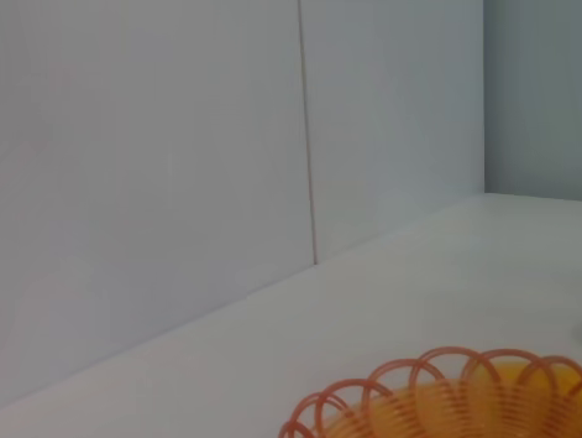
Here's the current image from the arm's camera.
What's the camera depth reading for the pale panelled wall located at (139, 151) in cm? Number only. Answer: 54.7
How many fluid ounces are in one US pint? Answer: 16 US fluid ounces
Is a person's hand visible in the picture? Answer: No, there isn't one.
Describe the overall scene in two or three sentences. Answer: A smooth white surface meets pale grey-white wall panels with a thin dark seam between them. At the bottom right is part of an orange-brown woven basket with a looped rim, with something yellow-orange inside it. A darker blue-grey area is visible at the upper right.
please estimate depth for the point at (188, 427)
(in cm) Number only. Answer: 45.6
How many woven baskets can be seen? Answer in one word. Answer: One
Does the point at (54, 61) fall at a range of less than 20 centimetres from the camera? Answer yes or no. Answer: No
